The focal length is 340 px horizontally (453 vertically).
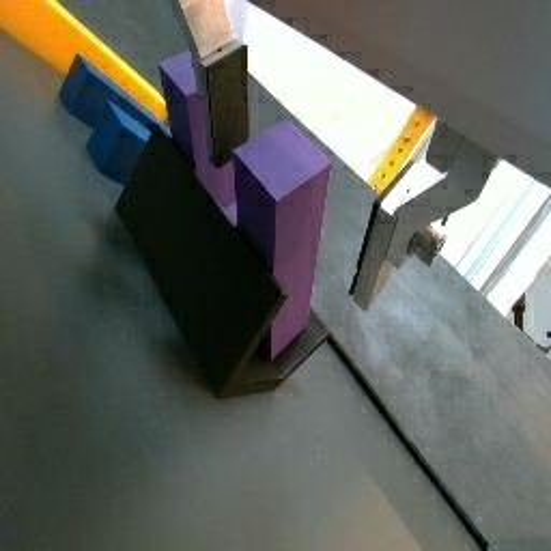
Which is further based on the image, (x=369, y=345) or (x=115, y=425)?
(x=369, y=345)

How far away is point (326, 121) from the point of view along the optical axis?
638 millimetres

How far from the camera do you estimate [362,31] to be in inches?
2.72

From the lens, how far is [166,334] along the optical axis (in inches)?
6.32

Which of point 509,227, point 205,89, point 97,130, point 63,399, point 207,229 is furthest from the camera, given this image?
point 509,227

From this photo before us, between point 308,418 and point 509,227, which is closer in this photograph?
point 308,418

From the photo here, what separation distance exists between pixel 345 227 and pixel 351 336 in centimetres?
13.2

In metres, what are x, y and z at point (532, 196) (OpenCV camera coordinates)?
(0.359, -0.083, 0.455)

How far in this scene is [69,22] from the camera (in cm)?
30.6

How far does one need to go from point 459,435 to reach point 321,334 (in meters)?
0.209

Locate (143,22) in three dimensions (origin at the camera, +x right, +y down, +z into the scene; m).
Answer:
(-0.179, -0.272, 0.474)

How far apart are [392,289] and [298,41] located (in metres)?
0.418

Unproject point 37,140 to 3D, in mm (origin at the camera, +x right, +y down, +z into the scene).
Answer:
(-136, -60, 196)

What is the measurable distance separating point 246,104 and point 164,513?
4.90 inches

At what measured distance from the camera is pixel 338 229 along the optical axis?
45.5 centimetres

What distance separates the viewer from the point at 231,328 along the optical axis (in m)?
0.156

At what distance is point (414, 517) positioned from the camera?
0.740 ft

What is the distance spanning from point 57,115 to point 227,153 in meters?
0.171

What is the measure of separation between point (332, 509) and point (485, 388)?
0.910ft

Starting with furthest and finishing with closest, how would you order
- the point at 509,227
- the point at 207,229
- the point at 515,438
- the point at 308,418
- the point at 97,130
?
the point at 509,227 > the point at 515,438 > the point at 97,130 > the point at 308,418 > the point at 207,229

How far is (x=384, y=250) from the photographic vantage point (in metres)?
0.108

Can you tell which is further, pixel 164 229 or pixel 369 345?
pixel 369 345

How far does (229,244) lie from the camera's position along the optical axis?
0.534 ft
